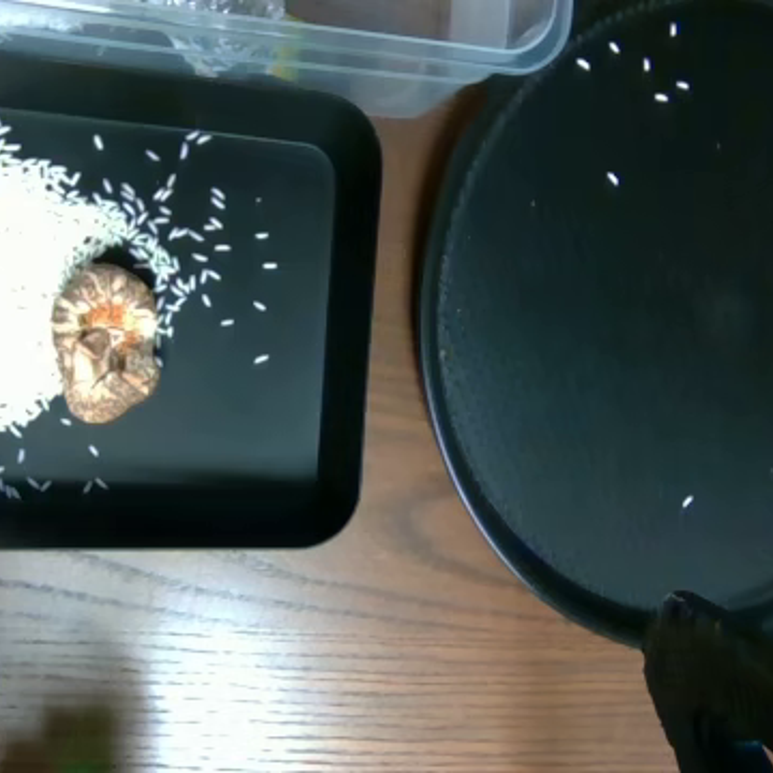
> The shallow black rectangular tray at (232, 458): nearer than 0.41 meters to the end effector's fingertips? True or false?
True.
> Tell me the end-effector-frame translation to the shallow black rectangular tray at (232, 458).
0.041 meters to the left, 0.100 meters down, 0.205 meters forward.
